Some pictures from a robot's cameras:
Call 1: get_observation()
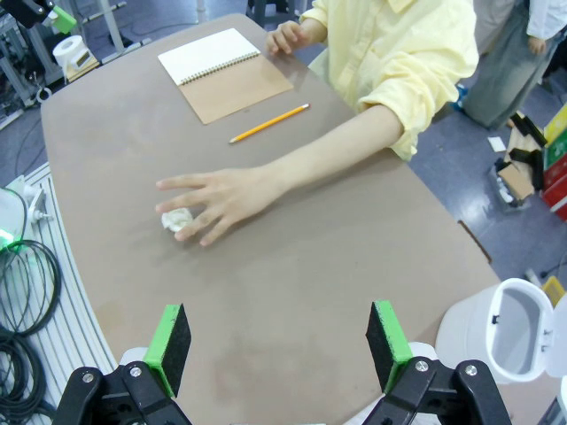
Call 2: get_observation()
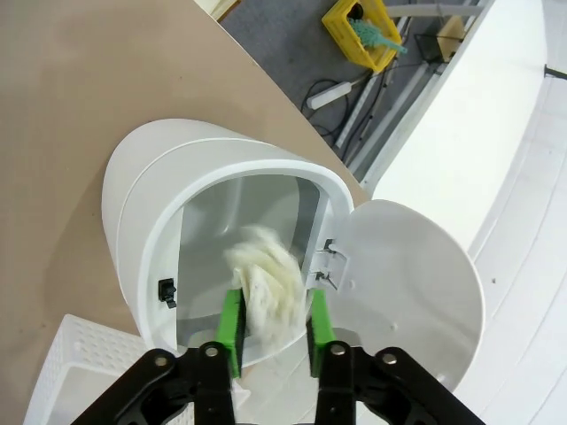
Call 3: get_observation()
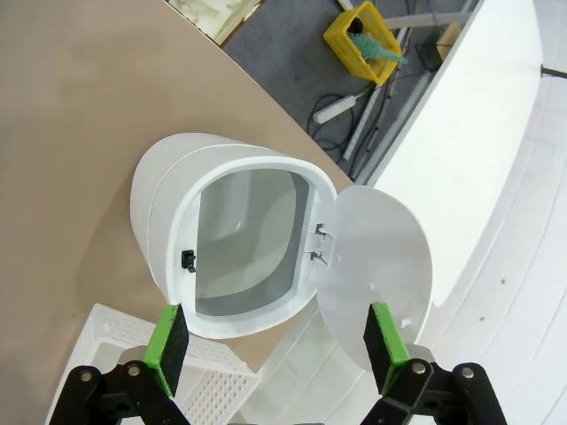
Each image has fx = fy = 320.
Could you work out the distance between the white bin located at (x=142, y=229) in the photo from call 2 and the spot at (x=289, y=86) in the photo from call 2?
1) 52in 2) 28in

1

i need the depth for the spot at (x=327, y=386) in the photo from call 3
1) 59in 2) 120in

1

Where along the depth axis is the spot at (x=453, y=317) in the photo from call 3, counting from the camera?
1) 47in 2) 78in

1

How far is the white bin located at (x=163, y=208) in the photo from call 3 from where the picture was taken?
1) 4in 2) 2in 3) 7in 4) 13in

3

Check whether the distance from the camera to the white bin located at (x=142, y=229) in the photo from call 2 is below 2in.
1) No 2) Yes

1

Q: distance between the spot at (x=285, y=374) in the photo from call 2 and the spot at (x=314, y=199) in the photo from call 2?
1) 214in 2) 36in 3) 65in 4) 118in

3

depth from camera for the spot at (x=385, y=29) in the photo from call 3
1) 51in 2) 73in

1

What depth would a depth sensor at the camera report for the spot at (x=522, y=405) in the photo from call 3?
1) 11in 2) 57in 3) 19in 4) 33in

4

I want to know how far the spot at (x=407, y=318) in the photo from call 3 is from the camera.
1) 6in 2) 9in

1

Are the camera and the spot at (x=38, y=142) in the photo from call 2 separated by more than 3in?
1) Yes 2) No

1

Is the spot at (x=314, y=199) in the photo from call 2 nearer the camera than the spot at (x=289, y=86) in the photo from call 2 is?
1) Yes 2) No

1

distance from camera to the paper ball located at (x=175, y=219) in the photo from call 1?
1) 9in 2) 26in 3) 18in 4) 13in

3

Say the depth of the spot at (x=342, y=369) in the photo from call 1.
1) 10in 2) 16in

2

